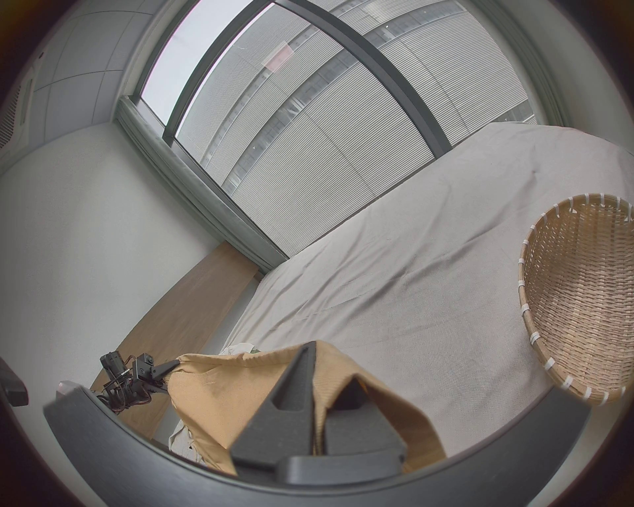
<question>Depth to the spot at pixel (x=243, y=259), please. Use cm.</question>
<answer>About 141 cm from the camera.</answer>
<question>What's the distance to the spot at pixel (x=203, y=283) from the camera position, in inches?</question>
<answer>I'd estimate 41 in.</answer>
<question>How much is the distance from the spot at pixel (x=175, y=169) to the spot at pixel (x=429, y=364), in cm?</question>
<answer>Around 174 cm, point to point.</answer>
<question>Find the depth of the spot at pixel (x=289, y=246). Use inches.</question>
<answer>57 in, roughly.</answer>
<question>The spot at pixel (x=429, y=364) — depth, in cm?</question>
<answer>About 20 cm from the camera.</answer>
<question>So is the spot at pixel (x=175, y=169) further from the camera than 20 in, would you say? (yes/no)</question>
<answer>Yes.</answer>
